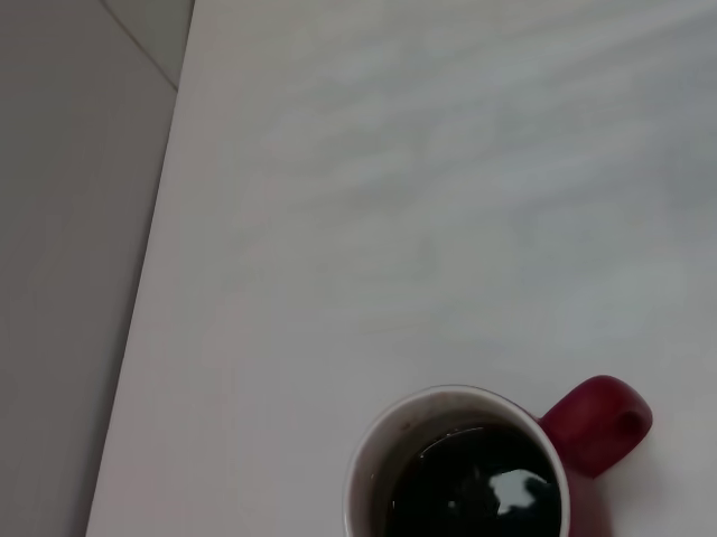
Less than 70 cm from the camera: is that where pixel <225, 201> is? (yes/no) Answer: yes
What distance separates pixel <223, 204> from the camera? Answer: approx. 45.8 cm
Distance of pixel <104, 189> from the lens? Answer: approx. 44.1 cm
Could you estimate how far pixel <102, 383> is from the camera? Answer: approx. 41.4 cm
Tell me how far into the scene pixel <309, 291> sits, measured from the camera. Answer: approx. 39.6 cm
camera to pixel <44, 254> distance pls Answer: approx. 38.6 cm
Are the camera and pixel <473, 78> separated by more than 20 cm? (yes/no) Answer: yes
